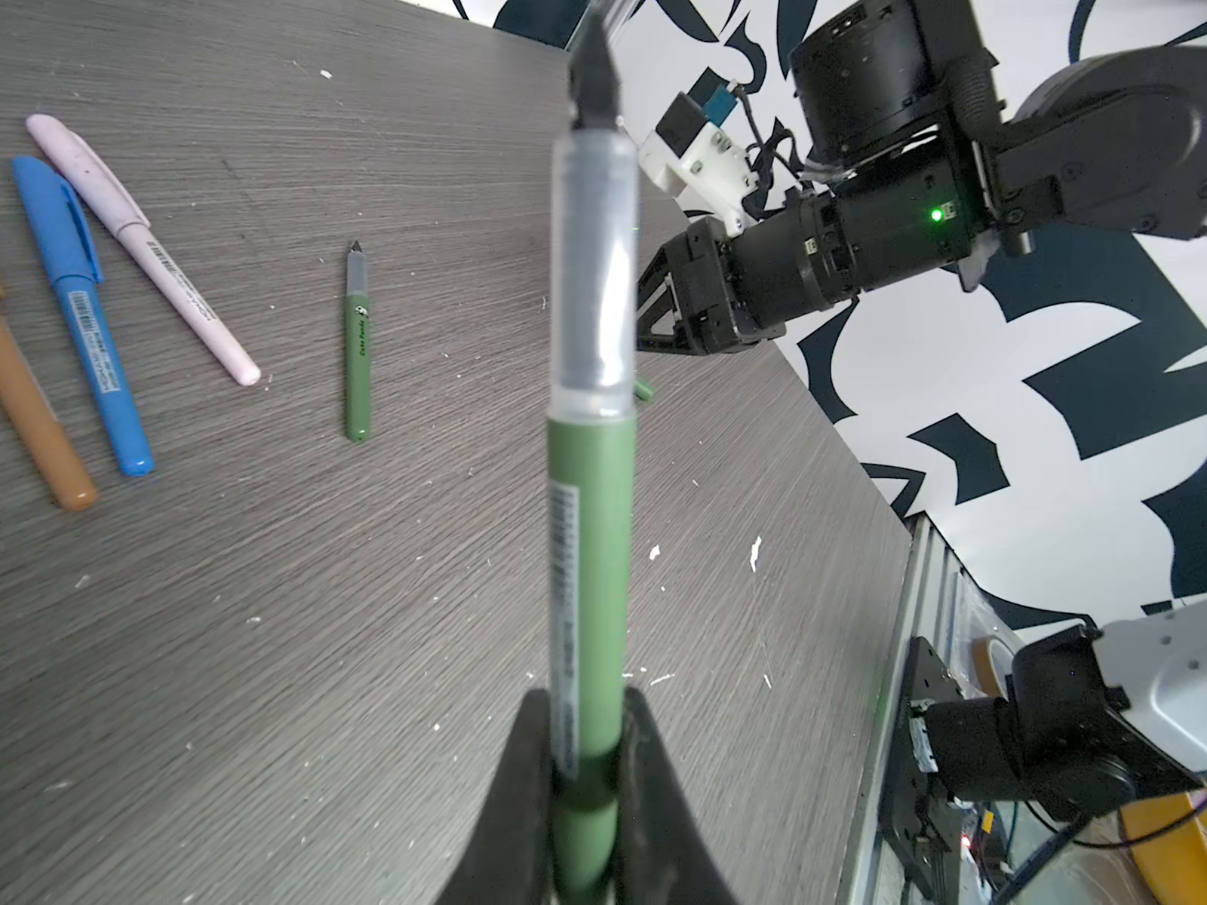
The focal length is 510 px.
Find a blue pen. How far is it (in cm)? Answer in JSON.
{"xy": [50, 199], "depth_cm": 20.9}
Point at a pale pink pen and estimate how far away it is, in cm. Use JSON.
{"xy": [80, 164], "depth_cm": 22.3}
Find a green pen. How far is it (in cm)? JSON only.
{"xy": [357, 293], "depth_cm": 28.2}
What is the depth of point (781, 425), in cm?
54.2
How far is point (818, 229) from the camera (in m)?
0.253
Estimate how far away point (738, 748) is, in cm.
30.8
